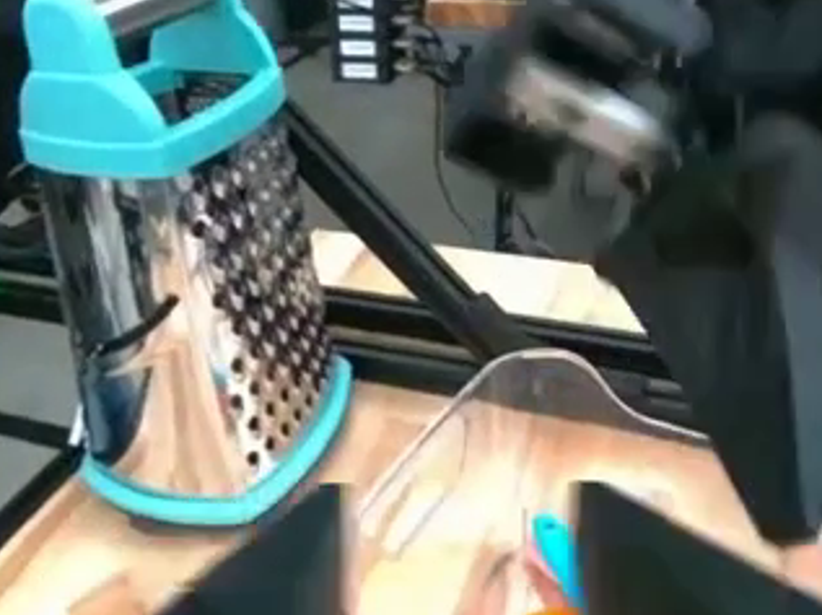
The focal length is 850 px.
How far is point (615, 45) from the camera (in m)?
0.19
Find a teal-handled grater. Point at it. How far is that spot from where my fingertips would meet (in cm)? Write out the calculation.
Where the fingertips would meet: at (479, 528), depth ≈ 10.9 cm
Teal-handled grater: at (156, 151), depth ≈ 32.6 cm
Ahead = object depth - fingertip depth = 32.6 - 10.9 = 21.7 cm
Right of the fingertips ≈ -10.4 cm
Down from the fingertips ≈ -10.8 cm
Distance = sqrt(ahead^2 + right^2 + down^2) = sqrt(21.7^2 + (-10.4)^2 + (-10.8)^2) = 26.4 cm
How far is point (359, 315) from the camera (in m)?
0.56
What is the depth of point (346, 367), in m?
0.51
